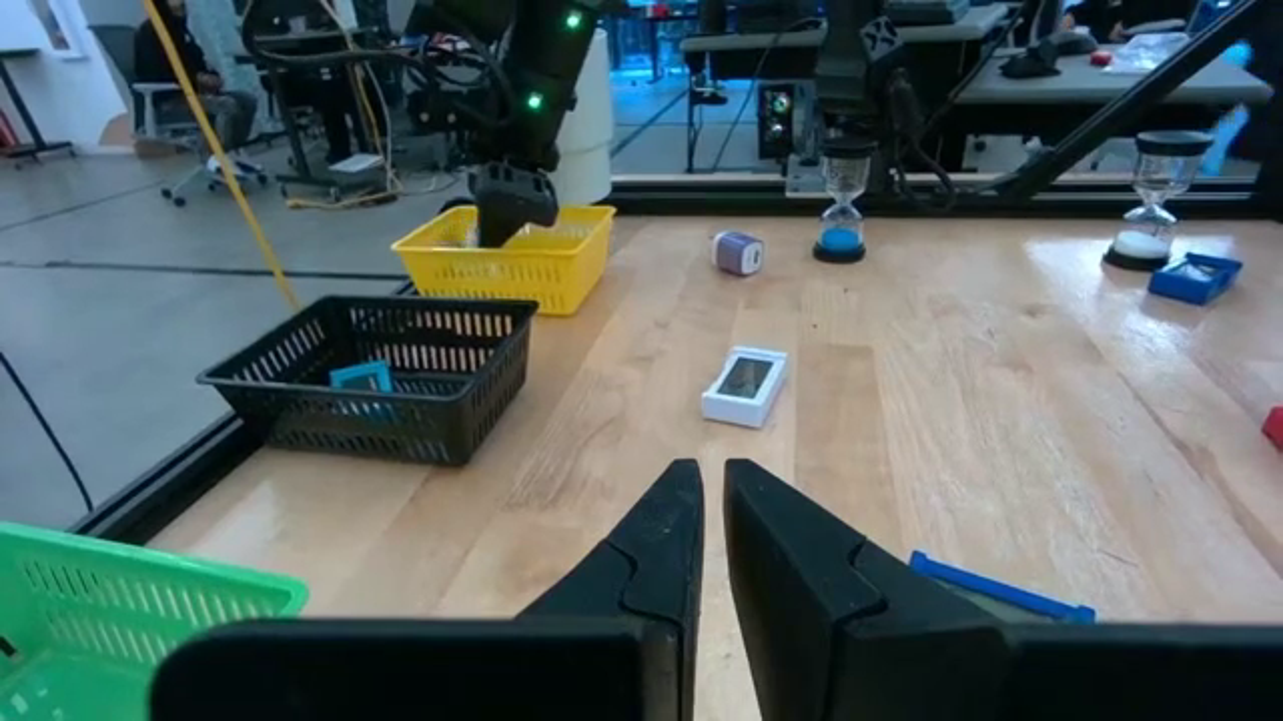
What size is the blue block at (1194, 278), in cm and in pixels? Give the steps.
Actual size ≈ 5.4 cm
Opposite edges: (1155, 272), (1232, 285)
Apparent size = √((1232 - 1155)² + (285 - 272)²) = 78 px
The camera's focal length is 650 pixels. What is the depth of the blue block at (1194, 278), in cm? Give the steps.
Distance = focal length · actual size / apparent size = 650 · 5.4 / 78 = 45.0 cm
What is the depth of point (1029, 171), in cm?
61.7
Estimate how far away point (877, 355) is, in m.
0.42
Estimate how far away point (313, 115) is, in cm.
368.0
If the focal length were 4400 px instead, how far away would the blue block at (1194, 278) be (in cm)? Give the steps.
Distance = focal length · actual size / apparent size = 4400 · 5.4 / 78 = 304.6 cm
